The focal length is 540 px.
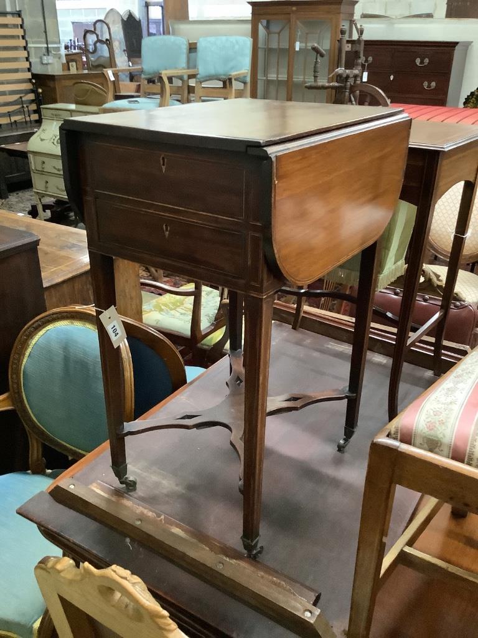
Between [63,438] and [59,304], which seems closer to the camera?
[63,438]

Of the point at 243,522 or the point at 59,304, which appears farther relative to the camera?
the point at 59,304

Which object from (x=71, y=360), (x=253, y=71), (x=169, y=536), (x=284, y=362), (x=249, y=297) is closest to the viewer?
(x=249, y=297)

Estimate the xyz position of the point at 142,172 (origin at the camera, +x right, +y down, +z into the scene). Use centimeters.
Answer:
(-15, -22, 82)

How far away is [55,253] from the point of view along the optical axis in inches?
91.7

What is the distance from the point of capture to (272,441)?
1335 millimetres

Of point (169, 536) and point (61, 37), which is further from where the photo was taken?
point (61, 37)

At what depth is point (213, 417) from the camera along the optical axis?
3.82 feet

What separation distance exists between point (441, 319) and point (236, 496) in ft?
2.71

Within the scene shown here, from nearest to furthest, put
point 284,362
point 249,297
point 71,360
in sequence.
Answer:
point 249,297, point 71,360, point 284,362

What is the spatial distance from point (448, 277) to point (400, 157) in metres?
0.63

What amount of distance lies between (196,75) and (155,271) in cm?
331

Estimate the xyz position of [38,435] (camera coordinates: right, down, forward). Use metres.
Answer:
(-0.56, 0.33, 1.50)

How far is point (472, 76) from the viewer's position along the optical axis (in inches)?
173

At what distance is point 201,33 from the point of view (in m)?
6.13

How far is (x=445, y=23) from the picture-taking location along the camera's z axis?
447cm

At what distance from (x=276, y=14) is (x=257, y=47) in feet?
1.20

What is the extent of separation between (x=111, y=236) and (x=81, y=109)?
3968mm

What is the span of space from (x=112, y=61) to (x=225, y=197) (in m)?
6.08

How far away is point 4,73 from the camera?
18.4 feet

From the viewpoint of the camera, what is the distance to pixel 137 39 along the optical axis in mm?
6949

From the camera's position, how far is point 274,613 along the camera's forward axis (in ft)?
2.92

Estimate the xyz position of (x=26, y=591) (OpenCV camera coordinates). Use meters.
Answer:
(-0.45, 0.58, 1.14)
